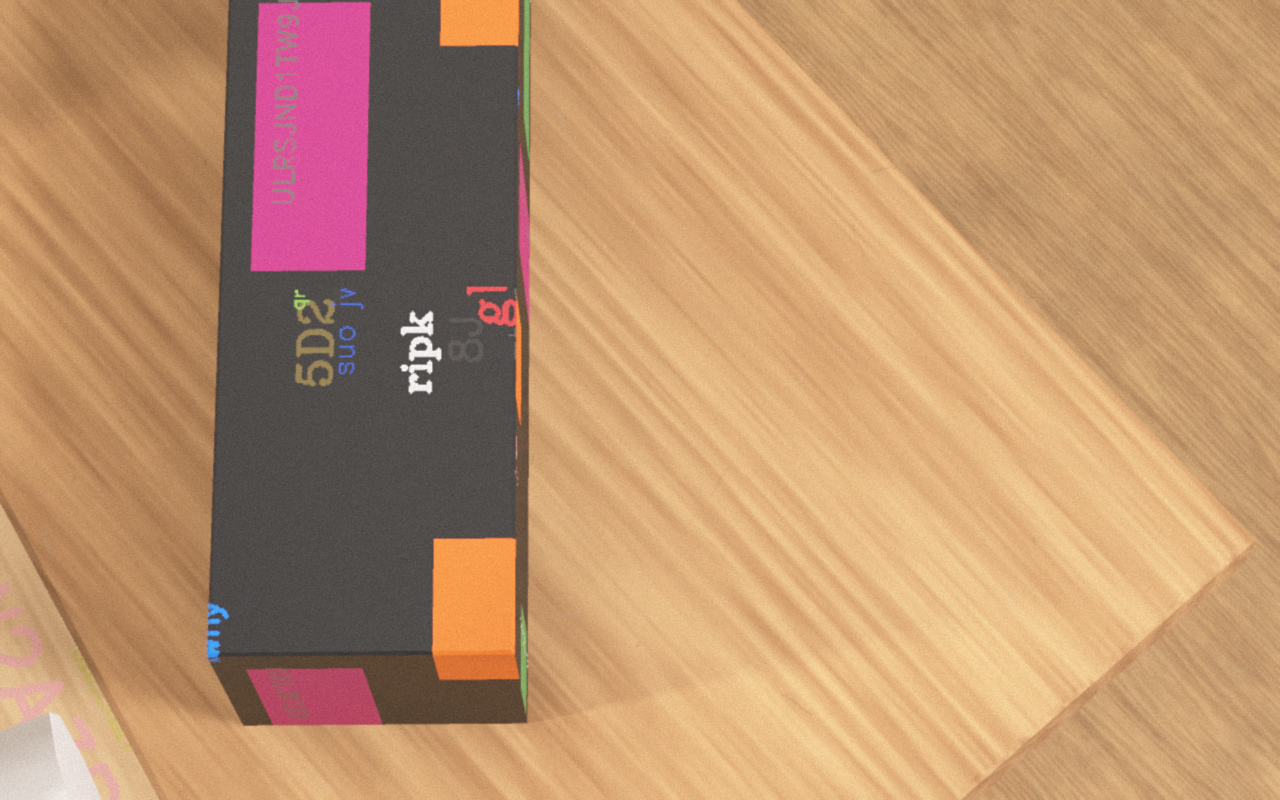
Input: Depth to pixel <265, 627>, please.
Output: 81.0 cm.
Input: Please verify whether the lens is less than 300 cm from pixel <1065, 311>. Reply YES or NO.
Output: YES.
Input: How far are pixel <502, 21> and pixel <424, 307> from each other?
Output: 7.5 cm.
